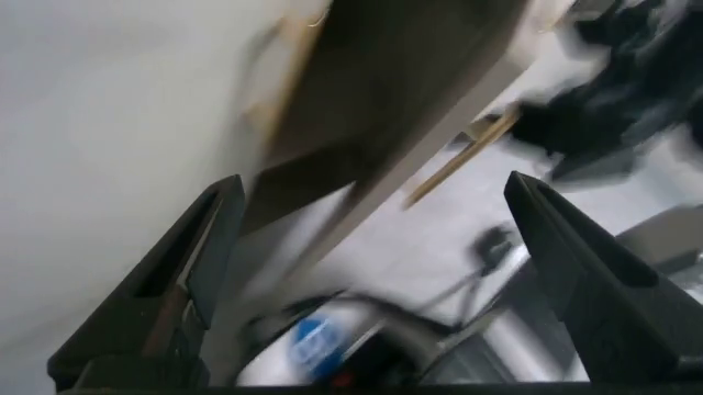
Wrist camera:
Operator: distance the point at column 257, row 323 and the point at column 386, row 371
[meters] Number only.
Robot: 0.239
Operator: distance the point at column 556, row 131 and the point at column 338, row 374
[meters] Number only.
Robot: 0.484
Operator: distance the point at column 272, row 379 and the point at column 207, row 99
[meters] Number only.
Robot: 0.427
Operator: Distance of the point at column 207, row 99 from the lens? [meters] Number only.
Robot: 0.282
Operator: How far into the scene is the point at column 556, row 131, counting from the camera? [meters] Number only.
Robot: 0.297
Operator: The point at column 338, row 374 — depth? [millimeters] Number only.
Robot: 583
